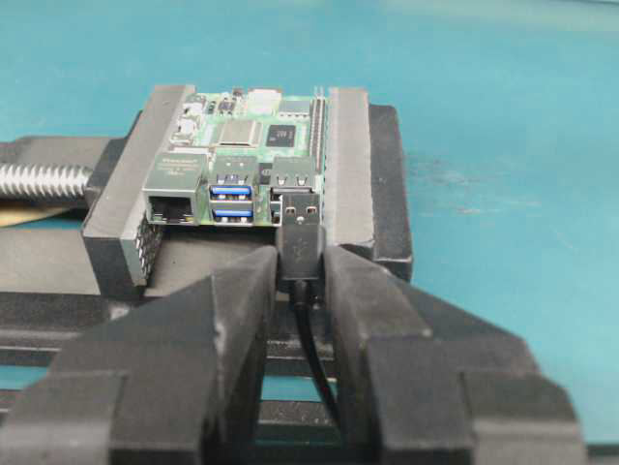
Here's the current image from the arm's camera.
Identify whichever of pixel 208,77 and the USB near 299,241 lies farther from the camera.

Of pixel 208,77 and the USB near 299,241, the one with the larger depth is pixel 208,77.

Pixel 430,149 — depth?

The range from the camera to pixel 430,149 is 34.2cm.

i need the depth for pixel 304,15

The distance from the camera to pixel 304,15 is 48.4cm.

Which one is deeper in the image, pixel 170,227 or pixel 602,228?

Comparing pixel 602,228 with pixel 170,227, the object at greater depth is pixel 602,228.

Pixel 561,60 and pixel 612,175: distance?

The Euclidean distance from pixel 561,60 to pixel 612,175 measures 13.7cm.

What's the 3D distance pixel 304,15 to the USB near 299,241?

Pixel 304,15 and the USB near 299,241 are 35.8cm apart.

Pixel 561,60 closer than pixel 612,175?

no

